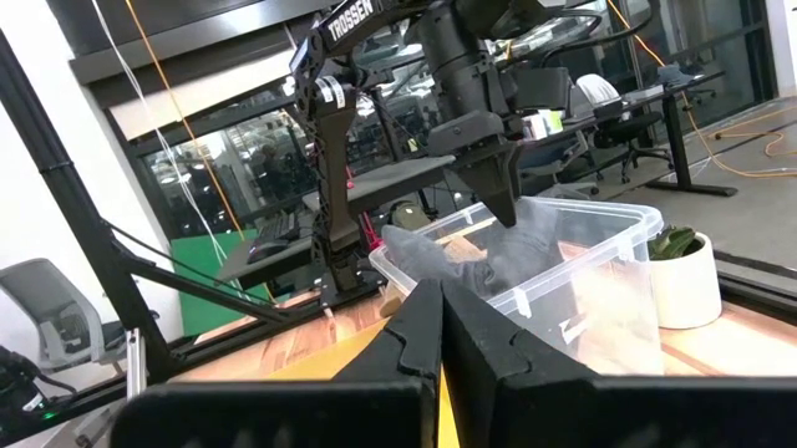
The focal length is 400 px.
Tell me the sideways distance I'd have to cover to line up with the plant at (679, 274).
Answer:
Roughly 24.6 cm right for the plant at (679, 274).
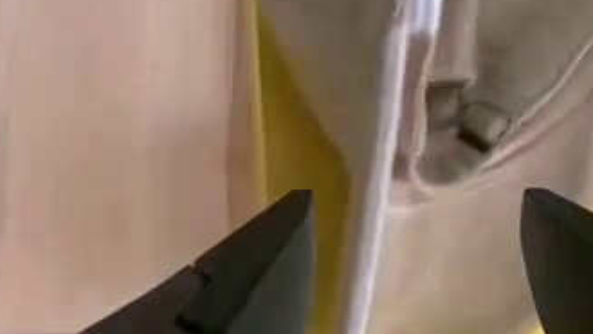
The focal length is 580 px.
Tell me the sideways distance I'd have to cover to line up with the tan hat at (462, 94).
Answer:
Roughly 2.6 cm right for the tan hat at (462, 94).
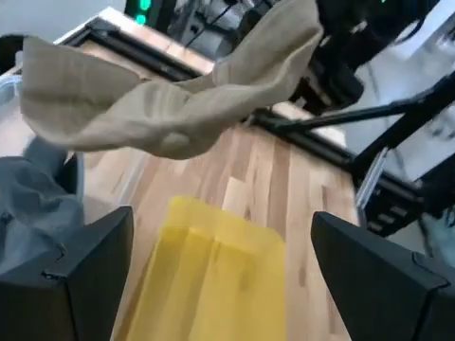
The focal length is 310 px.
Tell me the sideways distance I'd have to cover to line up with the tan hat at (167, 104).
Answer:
Roughly 3.4 cm left for the tan hat at (167, 104).
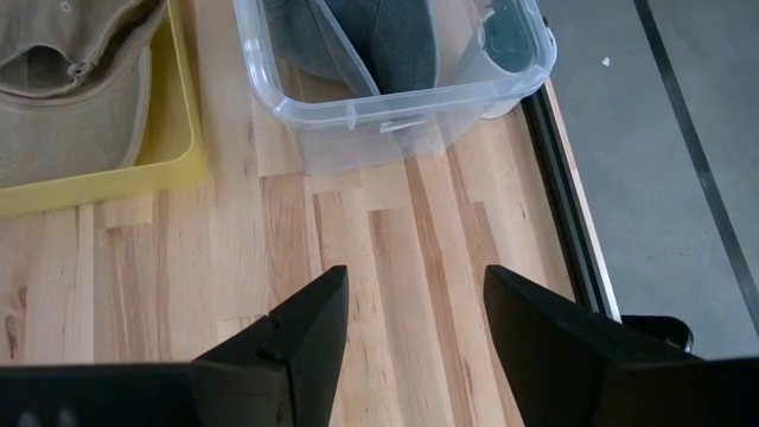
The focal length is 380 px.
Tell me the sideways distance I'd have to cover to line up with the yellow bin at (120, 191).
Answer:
Roughly 22.4 cm left for the yellow bin at (120, 191).
